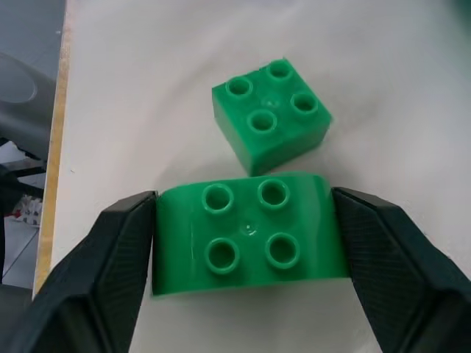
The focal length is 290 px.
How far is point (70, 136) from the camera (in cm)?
13.3
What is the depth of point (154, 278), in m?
0.087
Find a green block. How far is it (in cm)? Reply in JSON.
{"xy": [272, 119], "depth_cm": 10.1}
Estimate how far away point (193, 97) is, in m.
0.136
